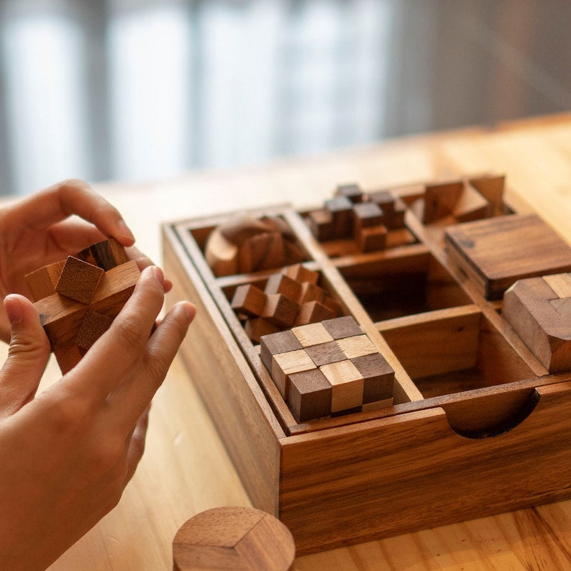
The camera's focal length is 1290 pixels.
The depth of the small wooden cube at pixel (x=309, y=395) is 63 centimeters.
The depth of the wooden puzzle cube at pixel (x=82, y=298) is 65 centimeters.
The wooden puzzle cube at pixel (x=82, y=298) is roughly 6 centimeters across.
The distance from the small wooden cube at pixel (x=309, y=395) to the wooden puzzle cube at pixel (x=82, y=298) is 12 centimeters.
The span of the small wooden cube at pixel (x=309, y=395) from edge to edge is 2 centimeters.
